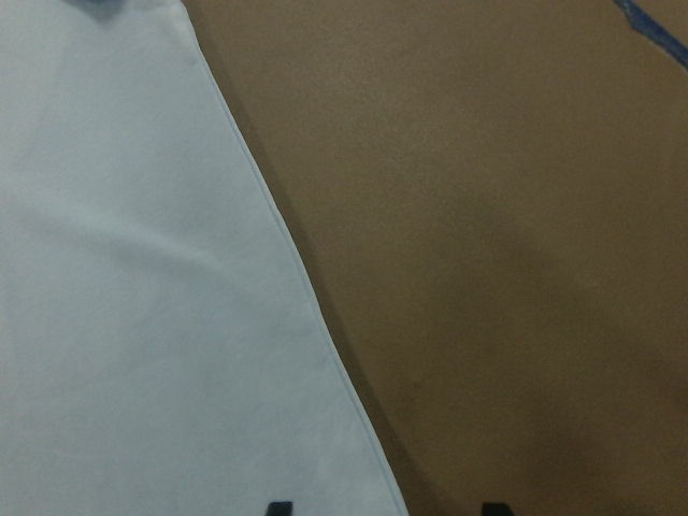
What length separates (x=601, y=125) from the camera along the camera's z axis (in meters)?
0.207

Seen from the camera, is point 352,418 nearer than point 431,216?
Yes

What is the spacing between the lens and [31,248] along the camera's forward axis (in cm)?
25.4

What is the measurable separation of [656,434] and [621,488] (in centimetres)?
2.1

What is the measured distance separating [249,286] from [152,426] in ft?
0.231

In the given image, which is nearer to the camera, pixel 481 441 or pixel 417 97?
pixel 481 441

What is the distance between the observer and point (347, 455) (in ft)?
0.609

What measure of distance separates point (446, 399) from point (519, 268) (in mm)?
58

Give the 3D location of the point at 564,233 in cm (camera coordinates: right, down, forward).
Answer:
(8.6, -0.9, 19.6)

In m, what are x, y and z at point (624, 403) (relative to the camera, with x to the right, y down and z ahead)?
(0.096, 0.051, 0.172)

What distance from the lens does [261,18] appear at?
10.72 inches

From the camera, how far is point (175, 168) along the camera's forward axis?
25.0 centimetres

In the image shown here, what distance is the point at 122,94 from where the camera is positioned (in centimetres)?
27.6

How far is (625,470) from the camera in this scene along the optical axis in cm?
16.5

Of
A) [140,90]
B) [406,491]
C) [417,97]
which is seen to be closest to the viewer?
[406,491]

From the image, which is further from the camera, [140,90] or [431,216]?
[140,90]

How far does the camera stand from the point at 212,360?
0.211 meters

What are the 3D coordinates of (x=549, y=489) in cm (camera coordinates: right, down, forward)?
(6.9, 7.9, 16.8)

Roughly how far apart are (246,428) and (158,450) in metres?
0.039

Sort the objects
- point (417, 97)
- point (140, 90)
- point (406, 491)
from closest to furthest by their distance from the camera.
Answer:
point (406, 491), point (417, 97), point (140, 90)

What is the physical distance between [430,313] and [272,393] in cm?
7.1

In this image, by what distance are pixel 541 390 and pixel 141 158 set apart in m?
0.217

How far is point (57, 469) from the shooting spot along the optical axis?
8.30 inches
